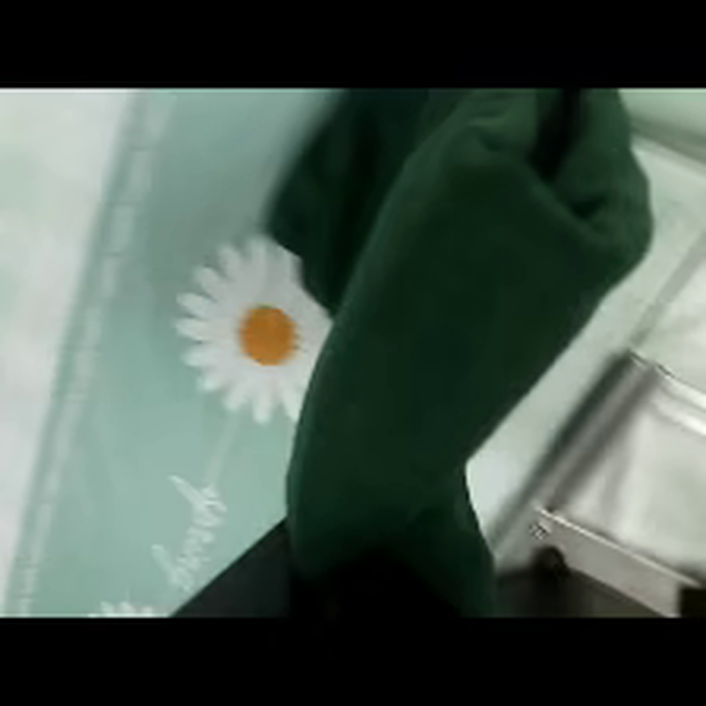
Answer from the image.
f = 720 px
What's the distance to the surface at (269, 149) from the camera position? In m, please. 0.422 m, roughly.
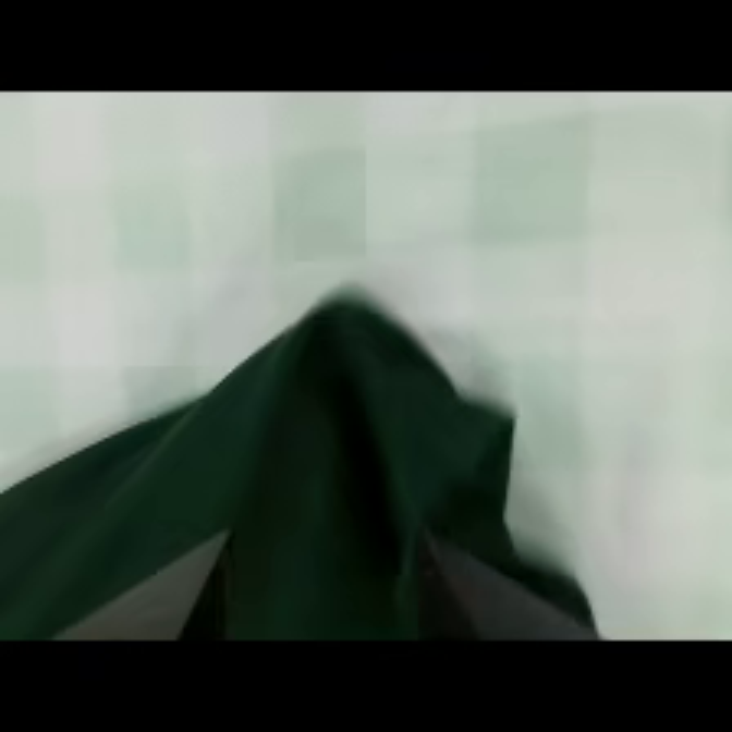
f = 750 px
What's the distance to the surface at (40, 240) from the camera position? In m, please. 0.356 m, roughly.
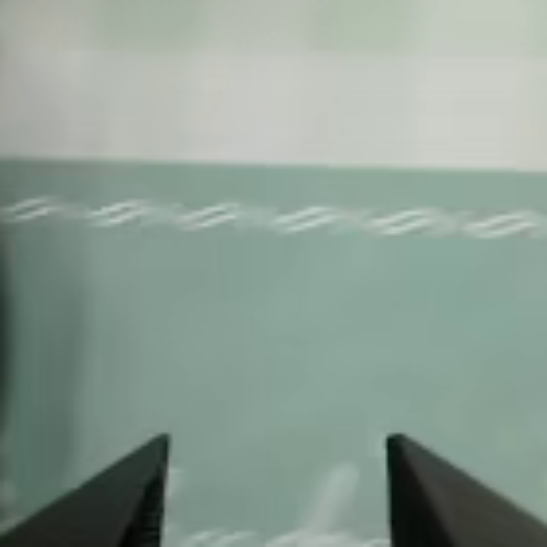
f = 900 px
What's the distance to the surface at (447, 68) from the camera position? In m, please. 0.333 m, roughly.
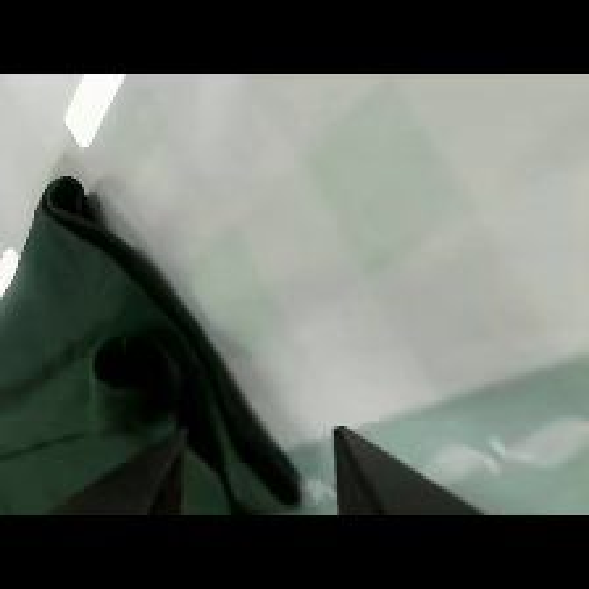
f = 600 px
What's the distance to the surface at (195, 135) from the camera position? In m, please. 0.222 m, roughly.
